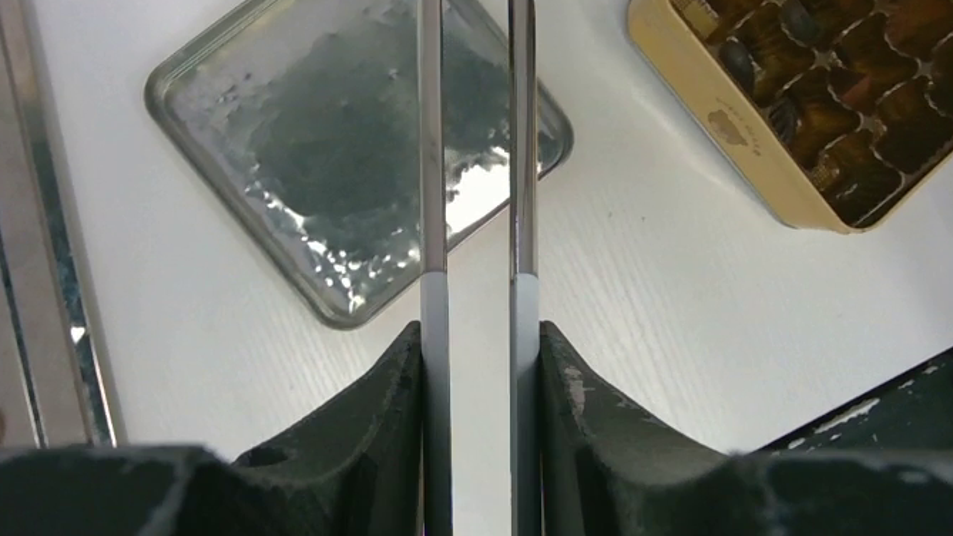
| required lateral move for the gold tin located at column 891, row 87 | right |
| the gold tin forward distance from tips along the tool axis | 21.7cm |
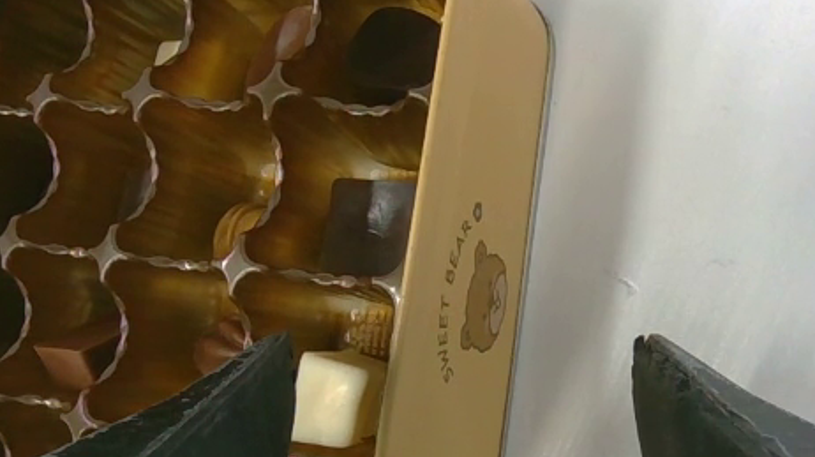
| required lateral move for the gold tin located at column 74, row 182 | left |
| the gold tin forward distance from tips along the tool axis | 8.0cm |
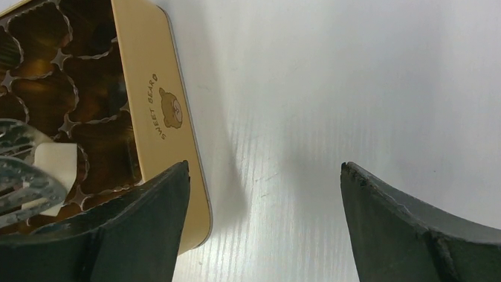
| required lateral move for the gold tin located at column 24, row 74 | left |
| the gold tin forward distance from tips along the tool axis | 9.3cm |
